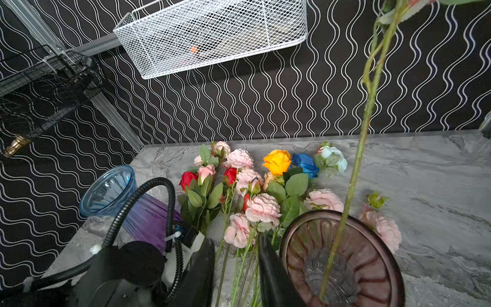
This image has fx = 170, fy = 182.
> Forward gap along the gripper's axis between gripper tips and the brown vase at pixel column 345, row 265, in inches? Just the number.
2.1
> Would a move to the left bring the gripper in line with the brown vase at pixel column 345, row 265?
Nope
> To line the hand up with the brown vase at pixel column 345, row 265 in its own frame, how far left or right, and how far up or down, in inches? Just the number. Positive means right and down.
4.8, 4.2
